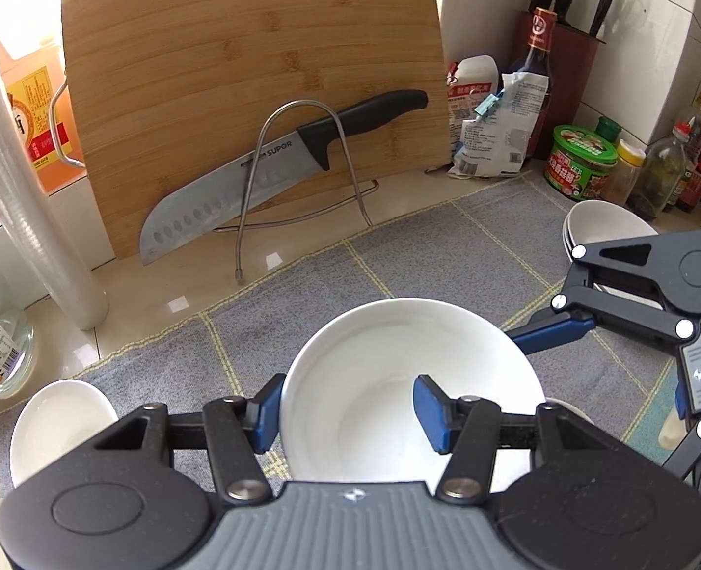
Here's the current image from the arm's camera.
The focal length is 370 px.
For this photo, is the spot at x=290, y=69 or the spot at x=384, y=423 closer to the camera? The spot at x=384, y=423.
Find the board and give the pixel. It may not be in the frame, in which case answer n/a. x=250, y=87
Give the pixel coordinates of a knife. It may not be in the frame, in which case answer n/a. x=269, y=177
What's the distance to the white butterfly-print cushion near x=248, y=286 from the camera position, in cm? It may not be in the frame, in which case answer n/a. n/a
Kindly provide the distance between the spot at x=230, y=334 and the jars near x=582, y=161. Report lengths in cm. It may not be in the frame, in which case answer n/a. 47.1 cm.
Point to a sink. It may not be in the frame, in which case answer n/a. n/a
